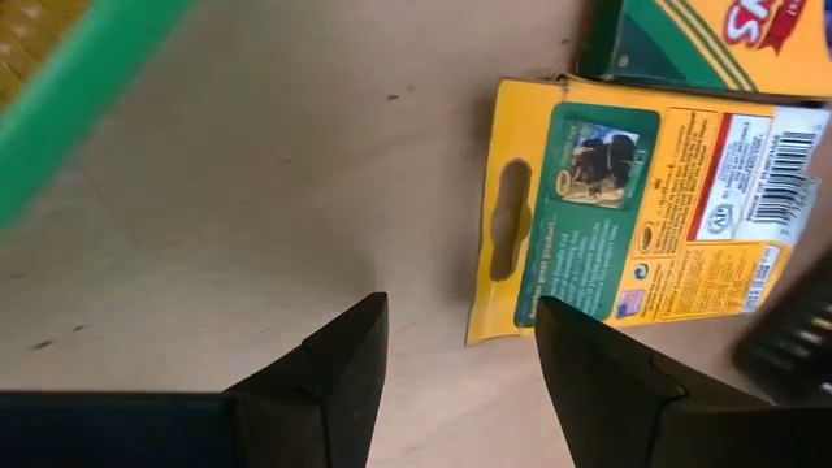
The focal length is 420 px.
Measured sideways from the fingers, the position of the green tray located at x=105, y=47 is 7.1 centimeters to the left.
